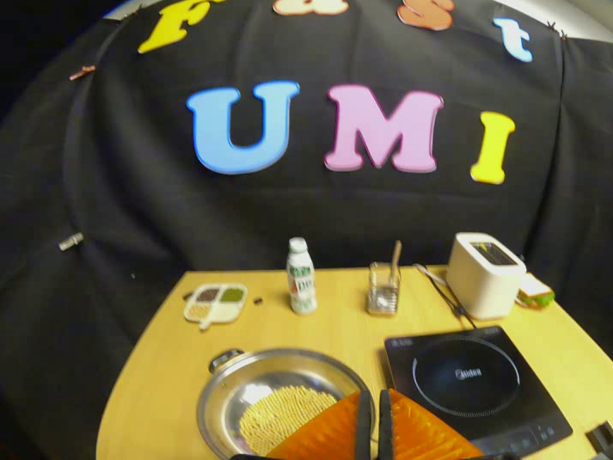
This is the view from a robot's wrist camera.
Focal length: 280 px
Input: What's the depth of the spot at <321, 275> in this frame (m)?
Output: 0.84
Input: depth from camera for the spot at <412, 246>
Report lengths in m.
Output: 0.91
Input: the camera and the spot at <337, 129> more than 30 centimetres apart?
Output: yes
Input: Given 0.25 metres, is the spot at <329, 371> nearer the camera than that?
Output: no
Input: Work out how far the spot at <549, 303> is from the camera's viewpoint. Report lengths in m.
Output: 0.53
